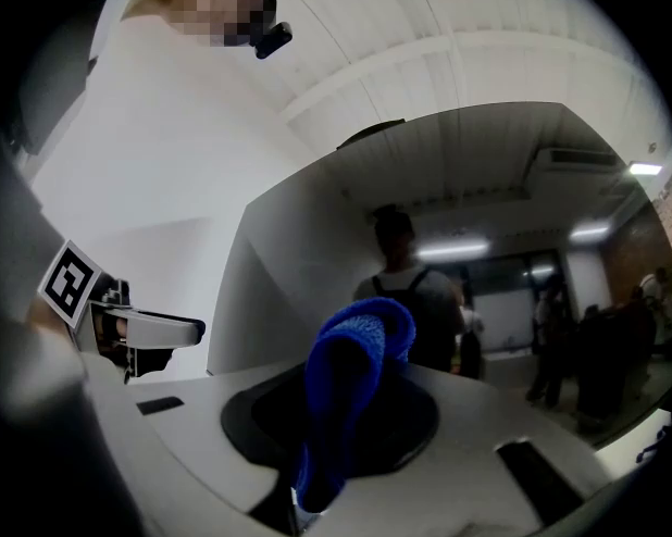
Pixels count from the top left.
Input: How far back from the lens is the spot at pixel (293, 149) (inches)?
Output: 46.4
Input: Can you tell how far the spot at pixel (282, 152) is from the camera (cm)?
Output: 106.4
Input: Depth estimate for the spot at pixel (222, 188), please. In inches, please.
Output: 26.8
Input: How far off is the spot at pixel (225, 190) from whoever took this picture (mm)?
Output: 695
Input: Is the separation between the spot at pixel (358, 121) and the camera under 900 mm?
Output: nope
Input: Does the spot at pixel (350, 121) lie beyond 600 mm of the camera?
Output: yep
